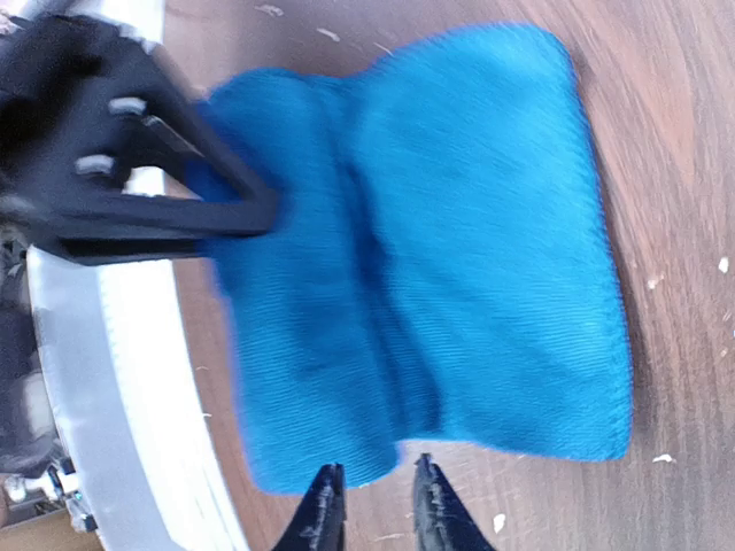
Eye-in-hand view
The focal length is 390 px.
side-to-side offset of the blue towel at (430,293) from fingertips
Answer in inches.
Right by 0.7 in
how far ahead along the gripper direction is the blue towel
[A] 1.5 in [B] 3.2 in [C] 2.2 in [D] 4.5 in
C
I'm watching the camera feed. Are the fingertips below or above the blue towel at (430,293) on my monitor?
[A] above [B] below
B
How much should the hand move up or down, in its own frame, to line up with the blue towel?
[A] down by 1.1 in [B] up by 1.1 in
B
